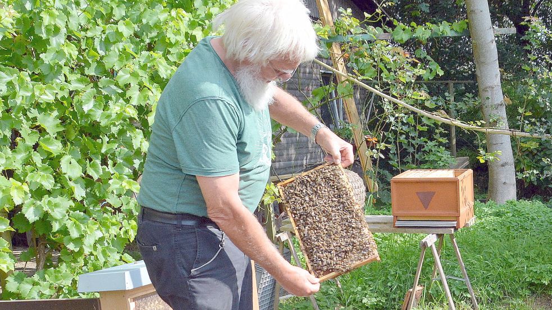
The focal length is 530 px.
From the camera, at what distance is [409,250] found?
4.99 meters

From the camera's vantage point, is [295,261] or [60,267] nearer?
[60,267]

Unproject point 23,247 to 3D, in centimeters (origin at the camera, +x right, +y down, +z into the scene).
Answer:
(-260, 96, 546)

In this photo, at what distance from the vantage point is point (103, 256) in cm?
307

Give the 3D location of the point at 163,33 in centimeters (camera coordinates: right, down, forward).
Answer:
(-68, -74, 321)

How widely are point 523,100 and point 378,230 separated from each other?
602 centimetres

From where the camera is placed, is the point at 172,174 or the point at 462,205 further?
the point at 462,205

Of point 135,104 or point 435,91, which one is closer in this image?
point 135,104

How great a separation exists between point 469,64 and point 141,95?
9873 mm

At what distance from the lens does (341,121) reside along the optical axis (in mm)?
7602

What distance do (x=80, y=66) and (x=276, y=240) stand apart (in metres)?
2.32

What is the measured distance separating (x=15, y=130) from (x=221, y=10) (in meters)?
1.50

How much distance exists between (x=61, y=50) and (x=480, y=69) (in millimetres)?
6107

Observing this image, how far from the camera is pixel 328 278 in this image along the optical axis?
7.72 feet

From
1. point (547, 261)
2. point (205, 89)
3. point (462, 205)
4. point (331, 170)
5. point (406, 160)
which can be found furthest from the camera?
point (406, 160)

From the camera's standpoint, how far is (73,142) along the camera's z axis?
3.01m

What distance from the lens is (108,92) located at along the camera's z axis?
3.01 m

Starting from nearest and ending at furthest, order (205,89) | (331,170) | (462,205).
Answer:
(205,89) < (331,170) < (462,205)

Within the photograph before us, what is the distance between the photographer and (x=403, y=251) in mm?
4953

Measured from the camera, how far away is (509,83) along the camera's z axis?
9961 mm

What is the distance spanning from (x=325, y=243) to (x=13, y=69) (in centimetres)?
182

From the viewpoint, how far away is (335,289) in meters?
4.64

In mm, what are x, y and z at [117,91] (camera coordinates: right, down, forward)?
(-913, -363, 3039)
